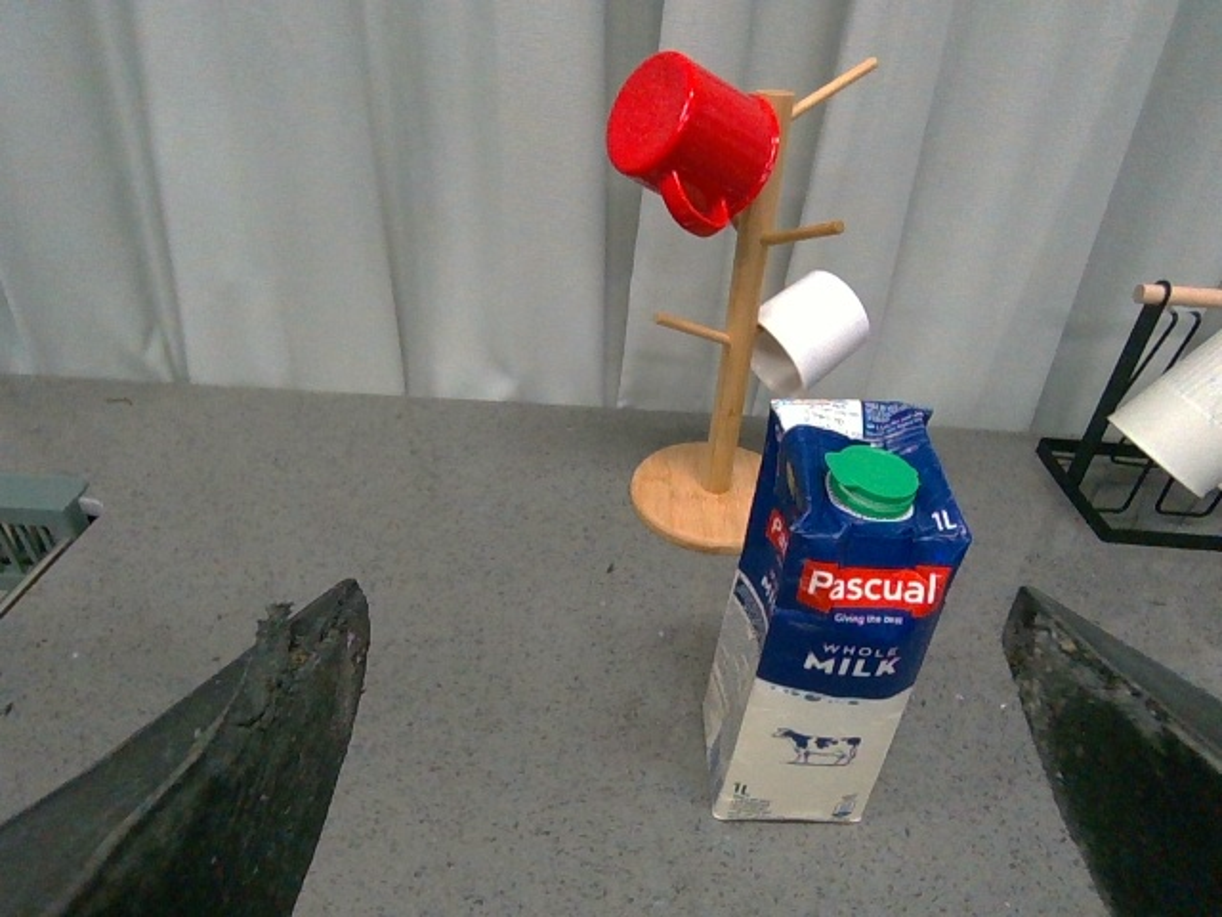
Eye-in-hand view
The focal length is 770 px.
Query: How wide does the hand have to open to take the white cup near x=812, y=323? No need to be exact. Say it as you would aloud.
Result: three inches
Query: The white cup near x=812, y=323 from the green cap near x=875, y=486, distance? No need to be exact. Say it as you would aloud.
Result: ten inches
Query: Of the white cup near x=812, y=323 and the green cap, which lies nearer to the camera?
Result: the green cap
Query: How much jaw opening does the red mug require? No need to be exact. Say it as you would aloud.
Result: four inches
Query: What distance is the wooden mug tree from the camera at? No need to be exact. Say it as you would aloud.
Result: twenty-three inches
